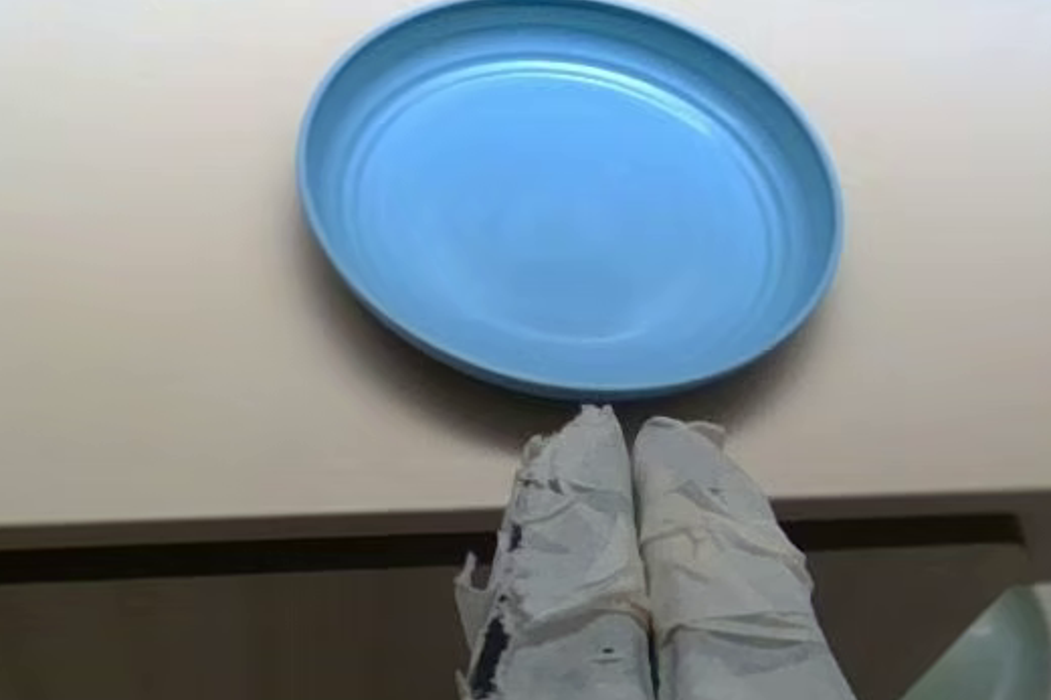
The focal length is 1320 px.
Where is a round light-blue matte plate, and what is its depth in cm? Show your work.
Location: (566, 170)
Edges: (304, 197), (837, 197)
Apparent size = 837 - 304 = 533 px
Physical size ≈ 19.6 cm
Distance from the camera = focal length × physical size / apparent size = 1320 × 19.6 / 533 = 48.5 cm
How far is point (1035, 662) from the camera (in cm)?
89.7
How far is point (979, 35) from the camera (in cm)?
58.8
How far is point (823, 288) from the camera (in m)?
0.462
